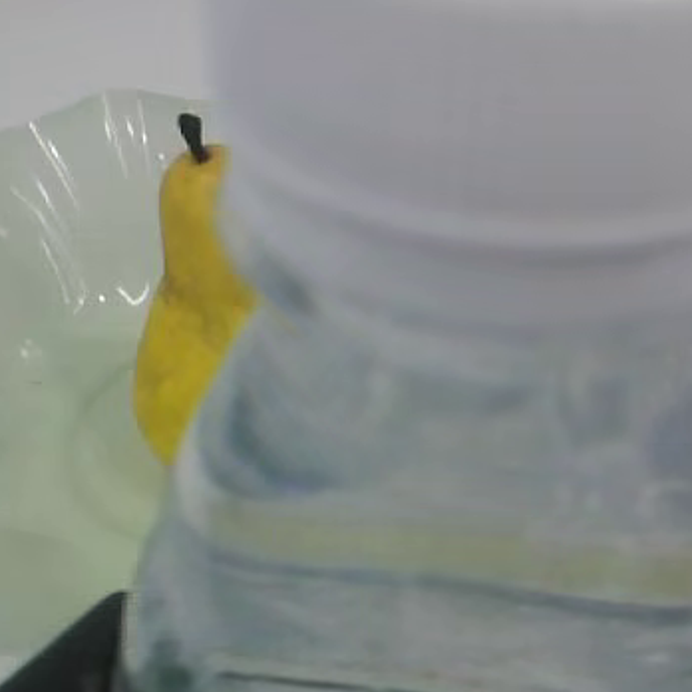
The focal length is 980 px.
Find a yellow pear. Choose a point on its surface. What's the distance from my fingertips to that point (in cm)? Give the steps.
Where the fingertips would meet: at (411, 658), depth ~ 12.0 cm
Yellow pear: at (199, 309), depth ~ 22.2 cm
Ahead = object depth - fingertip depth = 22.2 - 12.0 = 10.2 cm
Right of the fingertips ~ -4.6 cm
Down from the fingertips ~ -5.3 cm
Total distance = sqrt(ahead**2 + right**2 + down**2) = sqrt(10.2**2 + (-4.6)**2 + (-5.3)**2) = 12.4 cm
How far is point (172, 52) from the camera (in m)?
0.50
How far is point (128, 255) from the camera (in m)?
0.31
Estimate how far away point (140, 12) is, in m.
0.54
